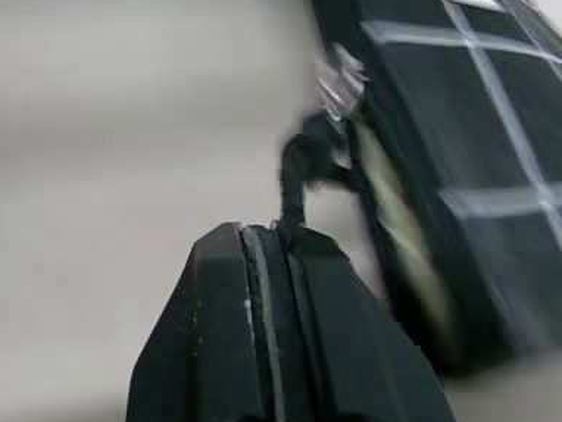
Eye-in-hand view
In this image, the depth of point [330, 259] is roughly 8cm.
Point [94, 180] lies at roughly 17cm from the camera.
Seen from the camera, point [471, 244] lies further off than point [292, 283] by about 3cm.
